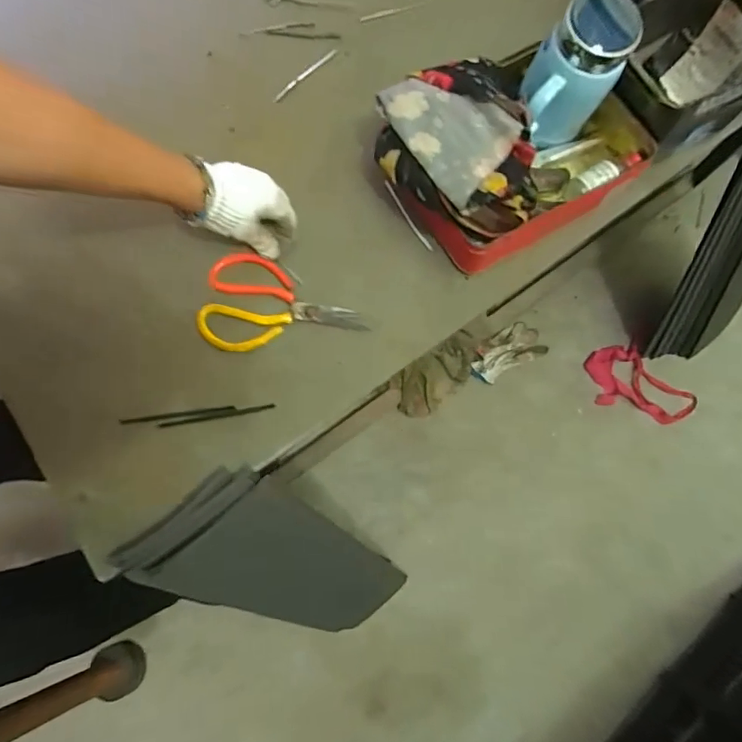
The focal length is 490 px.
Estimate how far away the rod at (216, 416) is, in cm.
52.6
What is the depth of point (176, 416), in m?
0.52
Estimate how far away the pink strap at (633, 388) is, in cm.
106.9
